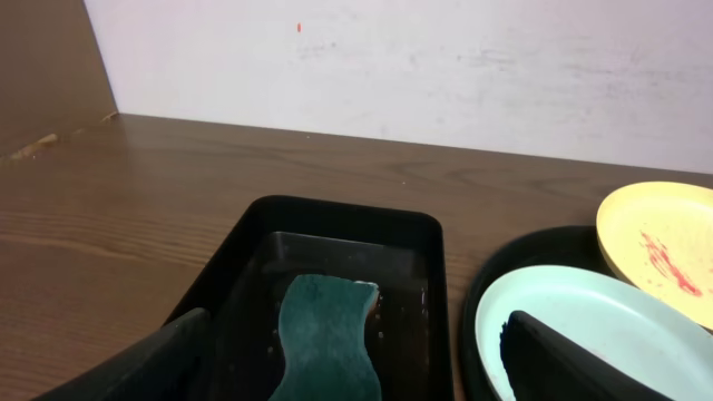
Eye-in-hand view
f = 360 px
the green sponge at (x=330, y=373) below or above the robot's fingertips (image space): below
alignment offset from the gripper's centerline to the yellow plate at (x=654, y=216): 31.1 cm right, 10.8 cm down
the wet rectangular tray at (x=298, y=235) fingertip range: 29.1 cm
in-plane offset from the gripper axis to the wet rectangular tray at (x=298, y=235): 6.3 cm left, 12.7 cm down
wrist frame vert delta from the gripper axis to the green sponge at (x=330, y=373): 12.1 cm down
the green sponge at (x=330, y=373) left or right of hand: left
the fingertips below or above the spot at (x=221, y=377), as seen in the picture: above
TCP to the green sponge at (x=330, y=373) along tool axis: 8.2 cm
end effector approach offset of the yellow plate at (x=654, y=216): 26.1 cm
